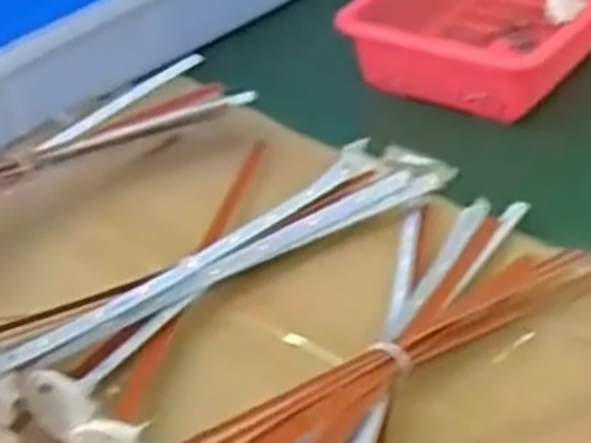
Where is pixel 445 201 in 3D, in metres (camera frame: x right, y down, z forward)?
(0.096, -0.012, 0.627)

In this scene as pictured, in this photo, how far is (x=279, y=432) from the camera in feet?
1.431

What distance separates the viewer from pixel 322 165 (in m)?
0.679

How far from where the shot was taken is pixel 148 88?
734 millimetres

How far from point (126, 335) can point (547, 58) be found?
0.385 metres

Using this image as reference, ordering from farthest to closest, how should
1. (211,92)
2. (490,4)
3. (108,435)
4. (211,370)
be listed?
(490,4), (211,92), (211,370), (108,435)

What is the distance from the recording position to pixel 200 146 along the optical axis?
730 millimetres

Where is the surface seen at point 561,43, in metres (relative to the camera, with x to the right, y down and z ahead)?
(0.196, -0.130, 0.731)

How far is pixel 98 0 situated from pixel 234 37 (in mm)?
156

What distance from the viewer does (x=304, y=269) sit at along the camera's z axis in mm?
584

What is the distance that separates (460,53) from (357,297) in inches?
9.33

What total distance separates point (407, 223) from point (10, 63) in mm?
318

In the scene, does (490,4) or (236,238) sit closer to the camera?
(236,238)

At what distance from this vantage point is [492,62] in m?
0.722

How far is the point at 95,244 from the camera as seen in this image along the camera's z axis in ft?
2.238

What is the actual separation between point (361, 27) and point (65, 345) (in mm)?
349

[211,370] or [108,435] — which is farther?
[211,370]

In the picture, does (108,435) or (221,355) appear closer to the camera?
(108,435)

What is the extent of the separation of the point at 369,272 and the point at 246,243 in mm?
76

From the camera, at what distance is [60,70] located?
766mm

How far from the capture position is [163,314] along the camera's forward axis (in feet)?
1.769

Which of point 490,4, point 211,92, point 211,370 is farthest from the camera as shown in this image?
point 490,4

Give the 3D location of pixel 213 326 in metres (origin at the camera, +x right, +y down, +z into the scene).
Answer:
(-0.045, 0.058, 0.545)
